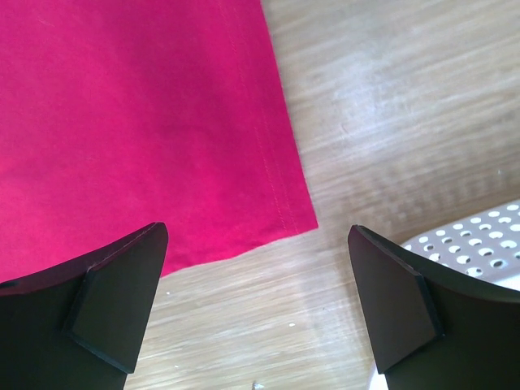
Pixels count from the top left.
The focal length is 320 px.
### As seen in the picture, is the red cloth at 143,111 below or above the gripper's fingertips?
Above.

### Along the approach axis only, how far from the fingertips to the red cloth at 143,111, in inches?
3 inches.

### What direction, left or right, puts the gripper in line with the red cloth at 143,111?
Left!

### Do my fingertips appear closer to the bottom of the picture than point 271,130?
Yes.

